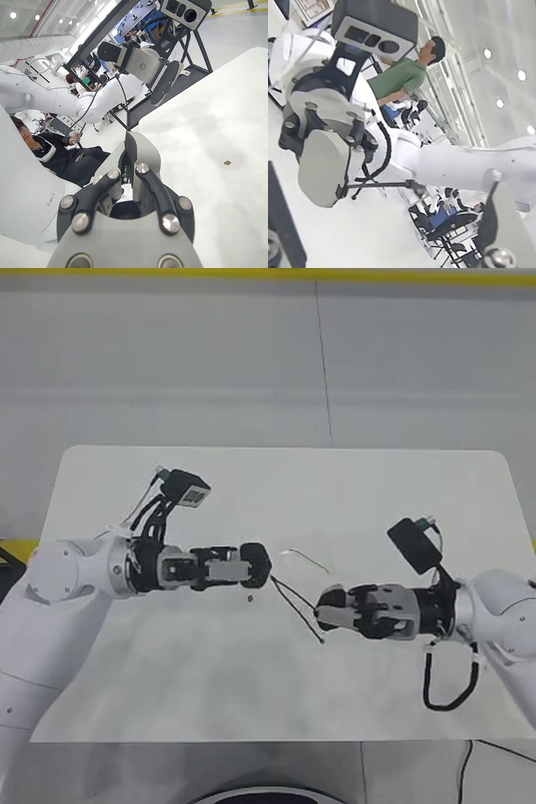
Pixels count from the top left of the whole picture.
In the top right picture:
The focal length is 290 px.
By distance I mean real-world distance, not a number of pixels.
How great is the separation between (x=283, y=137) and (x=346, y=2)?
0.114m

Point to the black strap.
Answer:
(381, 185)

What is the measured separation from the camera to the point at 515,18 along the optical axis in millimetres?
5315

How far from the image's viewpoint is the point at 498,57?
6.095 meters

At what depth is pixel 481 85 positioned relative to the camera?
651.0cm

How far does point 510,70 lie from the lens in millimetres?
6019

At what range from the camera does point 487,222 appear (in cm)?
10.3

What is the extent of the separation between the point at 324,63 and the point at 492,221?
0.274 meters

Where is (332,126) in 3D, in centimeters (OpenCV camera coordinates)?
(-6.1, -0.7, 25.7)

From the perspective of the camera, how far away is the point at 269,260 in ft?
0.236

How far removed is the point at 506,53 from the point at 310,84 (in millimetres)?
6113

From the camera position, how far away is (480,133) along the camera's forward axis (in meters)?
6.739

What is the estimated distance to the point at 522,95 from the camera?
20.020 feet

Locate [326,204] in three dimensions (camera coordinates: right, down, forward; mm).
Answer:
(-57, 53, 214)
